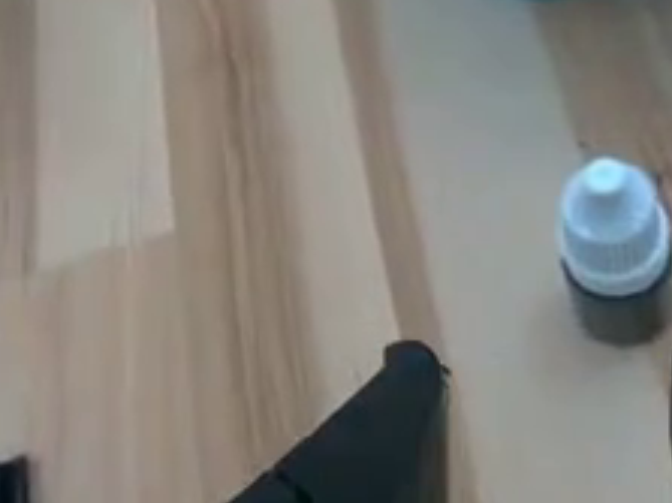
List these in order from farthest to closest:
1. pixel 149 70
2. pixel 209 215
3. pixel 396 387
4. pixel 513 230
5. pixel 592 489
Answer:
pixel 149 70, pixel 209 215, pixel 513 230, pixel 592 489, pixel 396 387

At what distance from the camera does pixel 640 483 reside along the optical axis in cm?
16.3

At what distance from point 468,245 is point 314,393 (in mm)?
41

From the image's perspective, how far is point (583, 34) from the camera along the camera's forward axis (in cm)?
20.3

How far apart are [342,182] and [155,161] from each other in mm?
46

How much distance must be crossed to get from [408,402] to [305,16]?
0.16m

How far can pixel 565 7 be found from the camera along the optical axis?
0.21 m

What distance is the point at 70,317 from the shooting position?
0.706 feet

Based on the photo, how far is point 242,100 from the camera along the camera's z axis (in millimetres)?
226

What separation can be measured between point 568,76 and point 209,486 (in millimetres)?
108

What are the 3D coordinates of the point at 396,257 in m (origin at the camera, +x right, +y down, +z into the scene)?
(0.013, 0.001, 0.197)

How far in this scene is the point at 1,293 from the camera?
22.4 cm

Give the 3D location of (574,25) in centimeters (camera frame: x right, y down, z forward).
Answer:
(5.1, -4.9, 20.5)

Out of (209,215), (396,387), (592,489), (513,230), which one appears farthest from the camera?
(209,215)

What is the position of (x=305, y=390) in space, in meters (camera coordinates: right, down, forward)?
(-0.005, 0.026, 0.191)

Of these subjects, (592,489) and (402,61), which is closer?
(592,489)

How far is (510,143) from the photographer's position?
0.651ft

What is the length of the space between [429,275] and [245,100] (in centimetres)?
6.4

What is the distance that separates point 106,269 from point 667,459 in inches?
4.81

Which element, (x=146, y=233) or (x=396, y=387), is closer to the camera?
(x=396, y=387)

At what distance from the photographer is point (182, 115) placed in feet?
0.75

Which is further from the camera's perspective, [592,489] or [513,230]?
[513,230]

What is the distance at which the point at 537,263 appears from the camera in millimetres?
186
